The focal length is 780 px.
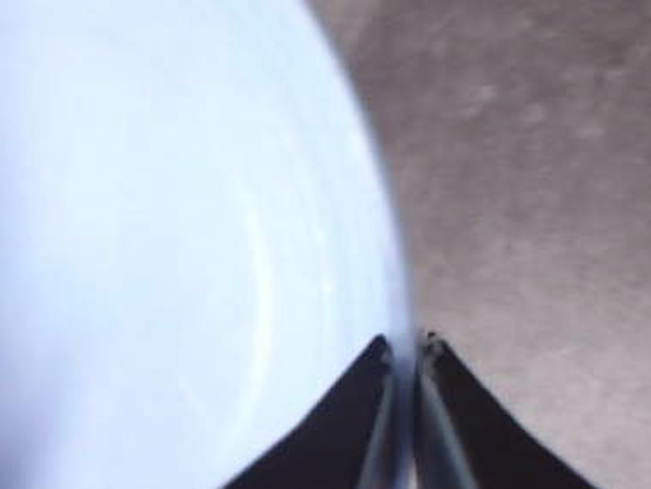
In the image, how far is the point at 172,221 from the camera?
0.160 metres

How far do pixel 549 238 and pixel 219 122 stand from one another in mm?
212

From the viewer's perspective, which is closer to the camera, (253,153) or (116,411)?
(253,153)

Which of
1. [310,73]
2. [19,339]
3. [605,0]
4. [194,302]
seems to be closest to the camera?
[310,73]

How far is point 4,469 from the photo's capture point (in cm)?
18.8

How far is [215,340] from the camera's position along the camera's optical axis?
161mm

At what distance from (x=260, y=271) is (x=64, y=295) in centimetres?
4.8

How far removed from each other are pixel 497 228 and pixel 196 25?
0.715 feet

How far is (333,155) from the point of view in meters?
0.138

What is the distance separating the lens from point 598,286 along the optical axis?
0.318 metres

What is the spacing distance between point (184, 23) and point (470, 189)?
21.5 cm

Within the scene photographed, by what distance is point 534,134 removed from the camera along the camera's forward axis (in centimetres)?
32.6

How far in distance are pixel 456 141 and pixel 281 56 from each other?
21.5cm

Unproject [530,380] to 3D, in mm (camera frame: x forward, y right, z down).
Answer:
(334, 89, 59)

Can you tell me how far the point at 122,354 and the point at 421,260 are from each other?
201mm

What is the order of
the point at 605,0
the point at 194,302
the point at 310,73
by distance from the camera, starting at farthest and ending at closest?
the point at 605,0, the point at 194,302, the point at 310,73

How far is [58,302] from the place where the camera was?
17.6 cm

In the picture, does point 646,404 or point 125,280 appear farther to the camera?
point 646,404

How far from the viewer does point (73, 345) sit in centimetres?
17.6

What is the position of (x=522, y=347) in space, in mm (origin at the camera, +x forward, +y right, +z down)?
(335, 85, 45)

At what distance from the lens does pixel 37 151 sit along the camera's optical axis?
16.9cm

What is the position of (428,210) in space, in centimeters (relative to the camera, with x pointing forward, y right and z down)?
(34.9, 4.6, -1.5)

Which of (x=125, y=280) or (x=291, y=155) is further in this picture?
(x=125, y=280)
